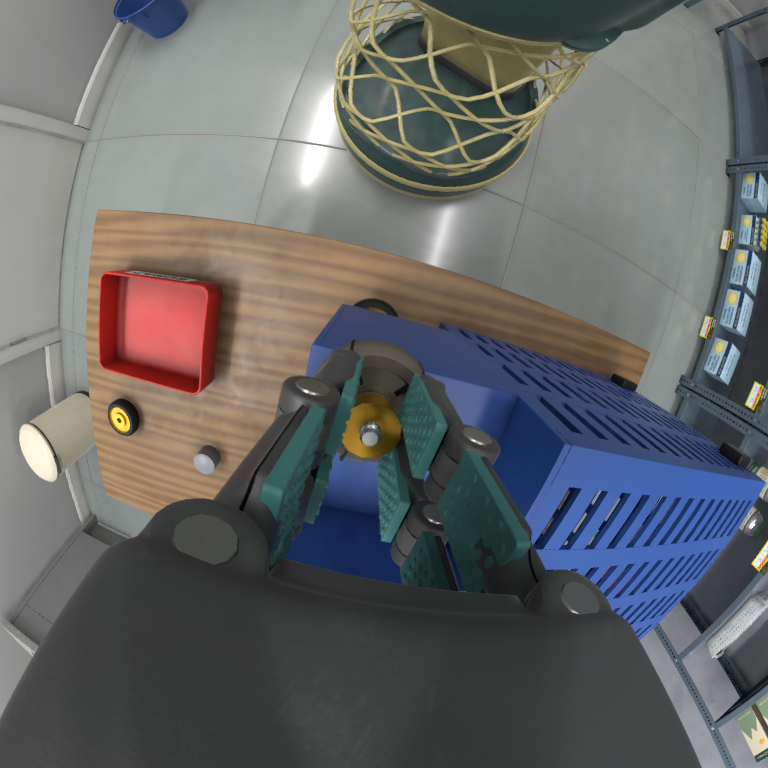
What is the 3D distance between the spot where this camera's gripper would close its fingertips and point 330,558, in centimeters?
7.8

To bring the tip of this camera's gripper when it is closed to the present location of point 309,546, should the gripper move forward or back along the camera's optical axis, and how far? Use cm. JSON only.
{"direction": "forward", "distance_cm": 3.3}

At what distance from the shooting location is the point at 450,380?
0.170m

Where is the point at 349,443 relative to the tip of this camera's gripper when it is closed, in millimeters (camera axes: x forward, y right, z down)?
(6, -9, 4)

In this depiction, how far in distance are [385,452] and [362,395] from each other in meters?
0.025

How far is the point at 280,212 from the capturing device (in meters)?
0.912

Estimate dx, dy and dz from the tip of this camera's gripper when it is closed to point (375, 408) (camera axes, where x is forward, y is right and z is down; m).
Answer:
(0.001, 0.002, -0.011)

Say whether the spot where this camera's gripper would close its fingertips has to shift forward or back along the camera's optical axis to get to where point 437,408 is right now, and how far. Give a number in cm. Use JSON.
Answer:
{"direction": "back", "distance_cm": 2.1}

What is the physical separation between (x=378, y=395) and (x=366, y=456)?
0.084 ft

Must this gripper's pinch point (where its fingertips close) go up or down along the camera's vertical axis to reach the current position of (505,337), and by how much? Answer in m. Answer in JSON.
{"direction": "up", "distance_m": 0.077}

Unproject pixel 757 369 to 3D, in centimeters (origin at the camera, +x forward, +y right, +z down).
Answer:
(92.8, 183.1, -7.1)

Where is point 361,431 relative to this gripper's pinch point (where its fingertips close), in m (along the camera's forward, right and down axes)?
(0.001, -0.003, -0.002)

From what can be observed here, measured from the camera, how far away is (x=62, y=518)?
3.524ft

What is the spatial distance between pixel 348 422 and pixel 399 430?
0.020 metres

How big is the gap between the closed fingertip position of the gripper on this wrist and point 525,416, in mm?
84

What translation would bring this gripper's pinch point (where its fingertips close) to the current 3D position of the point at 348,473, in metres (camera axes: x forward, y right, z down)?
(0.060, -0.015, 0.031)

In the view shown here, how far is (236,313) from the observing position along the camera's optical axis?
0.374 meters

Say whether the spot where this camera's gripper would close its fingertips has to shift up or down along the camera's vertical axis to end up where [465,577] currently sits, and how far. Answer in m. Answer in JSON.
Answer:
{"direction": "down", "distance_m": 0.023}

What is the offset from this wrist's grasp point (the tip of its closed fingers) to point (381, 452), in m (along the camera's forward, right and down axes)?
(0.008, 0.004, 0.008)

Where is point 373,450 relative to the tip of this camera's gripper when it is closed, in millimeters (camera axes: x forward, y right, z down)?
(8, 1, 7)
